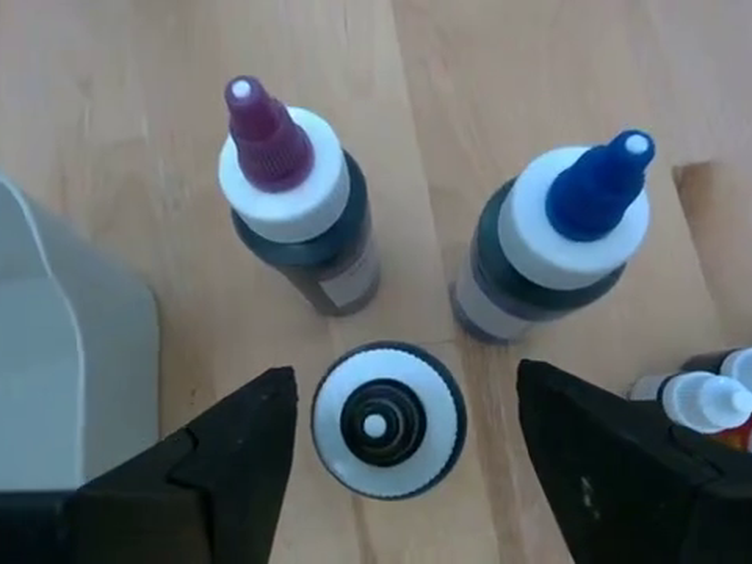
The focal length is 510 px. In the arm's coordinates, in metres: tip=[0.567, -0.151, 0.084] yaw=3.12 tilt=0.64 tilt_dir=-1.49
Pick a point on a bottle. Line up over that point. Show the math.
Bottle: at (563, 221)
Going straight down, the gripper lands at: (403, 375)
Offset right in the image ~ 0.028 m
Offset up in the image ~ 0.025 m
Image right, in the arm's axes = (cos(yaw), sin(yaw)) = (cos(3.12), sin(3.12)) = (-1.000, 0.022)
Image up, in the arm's axes = (-sin(yaw), cos(yaw)) = (-0.022, -1.000)
Move = offset right * image right + offset up * image up = 0.028 * (-1.000, 0.022) + 0.025 * (-0.022, -1.000) = (-0.029, -0.024) m
New position = tip + move = (0.567, -0.151) + (-0.029, -0.024) = (0.538, -0.175) m
Distance to move = sqrt((-0.029)**2 + (-0.024)**2) = 0.038 m
Lined up before moving (within 0.02 m)? 0.038 >= 0.02, so no
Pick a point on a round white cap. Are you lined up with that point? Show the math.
Round white cap: at (708, 401)
Going straight down, the gripper lands at: (403, 375)
Offset right in the image ~ 0.084 m
Offset up in the image ~ -0.003 m
Image right, in the arm's axes = (cos(yaw), sin(yaw)) = (cos(3.12), sin(3.12)) = (-1.000, 0.022)
Image up, in the arm's axes = (-sin(yaw), cos(yaw)) = (-0.022, -1.000)
Move = offset right * image right + offset up * image up = 0.084 * (-1.000, 0.022) + (-0.003) * (-0.022, -1.000) = (-0.084, 0.005) m
New position = tip + move = (0.567, -0.151) + (-0.084, 0.005) = (0.483, -0.146) m
Distance to move = sqrt((-0.084)**2 + 0.005**2) = 0.084 m
Lined up (within 0.02 m)? 0.084 >= 0.02, so no
